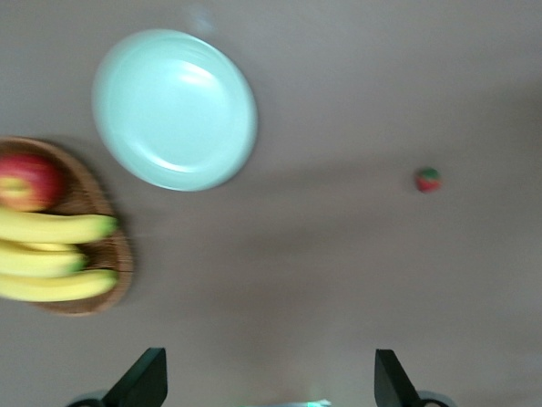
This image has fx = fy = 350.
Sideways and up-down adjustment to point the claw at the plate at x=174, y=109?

left 15 centimetres; up 19 centimetres

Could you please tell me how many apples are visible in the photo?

There is one apple visible.

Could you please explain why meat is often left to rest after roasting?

Resting helps the meat hold on to its juices when it is cut.

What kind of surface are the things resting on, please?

A plain grey surface

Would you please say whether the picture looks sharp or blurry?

The picture looks somewhat blurry.

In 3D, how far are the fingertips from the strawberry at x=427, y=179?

about 41 centimetres

